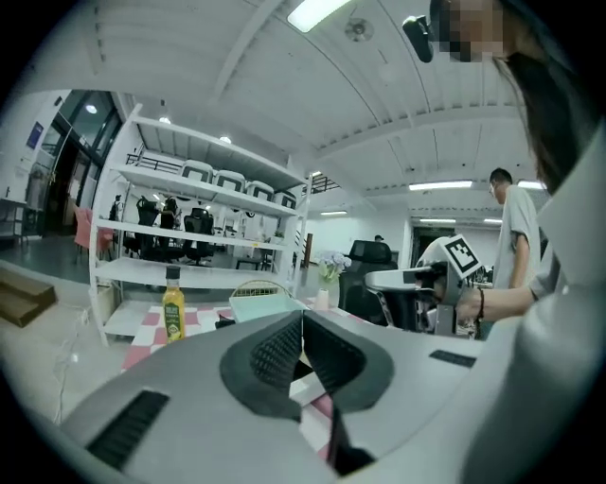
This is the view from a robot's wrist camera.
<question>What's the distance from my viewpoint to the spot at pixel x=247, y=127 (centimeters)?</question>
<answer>175.5</answer>
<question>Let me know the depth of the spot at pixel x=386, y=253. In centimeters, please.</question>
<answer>101.6</answer>
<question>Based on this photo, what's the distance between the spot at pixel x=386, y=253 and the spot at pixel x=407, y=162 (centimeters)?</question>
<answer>233.6</answer>
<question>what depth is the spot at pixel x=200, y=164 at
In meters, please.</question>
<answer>1.041</answer>
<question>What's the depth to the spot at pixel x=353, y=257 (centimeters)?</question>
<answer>112.8</answer>
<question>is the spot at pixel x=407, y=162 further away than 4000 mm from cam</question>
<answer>Nope</answer>
